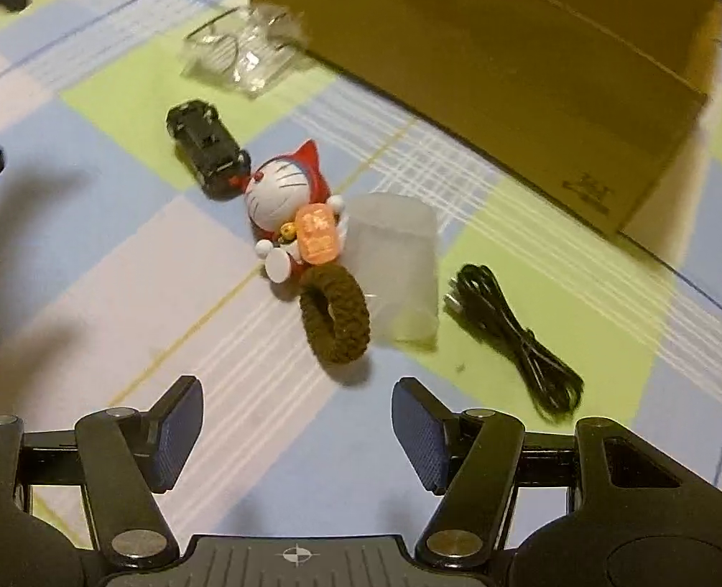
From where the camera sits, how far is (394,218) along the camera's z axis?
1.044ft

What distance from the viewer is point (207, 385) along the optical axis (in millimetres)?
252

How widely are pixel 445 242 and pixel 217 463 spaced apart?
7.17 inches

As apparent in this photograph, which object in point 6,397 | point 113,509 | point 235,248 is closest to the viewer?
point 113,509

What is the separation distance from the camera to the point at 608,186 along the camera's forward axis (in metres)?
0.315

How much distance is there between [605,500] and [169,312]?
9.50 inches

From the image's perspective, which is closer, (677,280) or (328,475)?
(328,475)

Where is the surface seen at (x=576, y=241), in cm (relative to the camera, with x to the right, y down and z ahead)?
(14.4, -3.2, 33.8)

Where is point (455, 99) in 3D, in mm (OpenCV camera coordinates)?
(66, -129, 344)

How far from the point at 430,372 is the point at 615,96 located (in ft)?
0.609

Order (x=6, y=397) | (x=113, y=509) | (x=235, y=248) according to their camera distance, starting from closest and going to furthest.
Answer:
(x=113, y=509), (x=6, y=397), (x=235, y=248)

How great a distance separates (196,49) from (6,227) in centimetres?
18.6

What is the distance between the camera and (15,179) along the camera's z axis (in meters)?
0.293

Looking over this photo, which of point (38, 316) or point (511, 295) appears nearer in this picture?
point (38, 316)

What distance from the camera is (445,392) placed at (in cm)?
27.1

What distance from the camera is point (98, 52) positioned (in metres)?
0.369

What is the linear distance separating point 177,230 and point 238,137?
8.5 cm

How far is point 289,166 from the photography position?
27.2 centimetres

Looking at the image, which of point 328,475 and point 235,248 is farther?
point 235,248

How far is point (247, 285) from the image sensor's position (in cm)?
28.4

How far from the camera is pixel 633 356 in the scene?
300mm

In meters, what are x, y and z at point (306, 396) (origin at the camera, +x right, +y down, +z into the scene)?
(-0.026, 0.050, 0.258)

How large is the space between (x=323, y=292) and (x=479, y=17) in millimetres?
189
